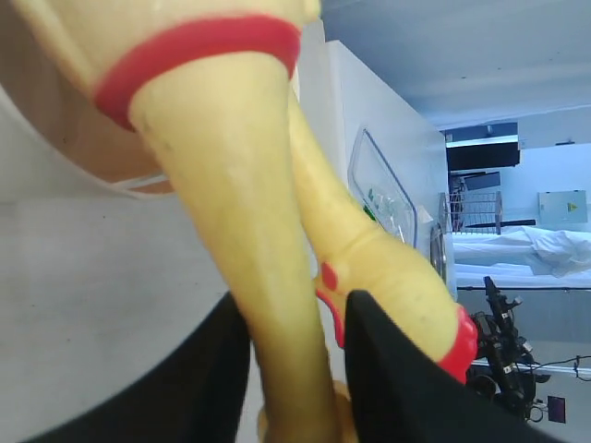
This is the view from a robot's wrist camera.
the surface at column 346, row 89 → the surface at column 404, row 342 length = 29 inches
viewer distance to the surface at column 404, row 342 = 4 inches
line length the surface at column 279, row 195 to the surface at column 433, row 45 = 50 inches
further back: the surface at column 279, row 195 or the surface at column 346, row 89 = The surface at column 346, row 89
the surface at column 300, row 203 distance from the surface at column 557, row 393 = 214 inches
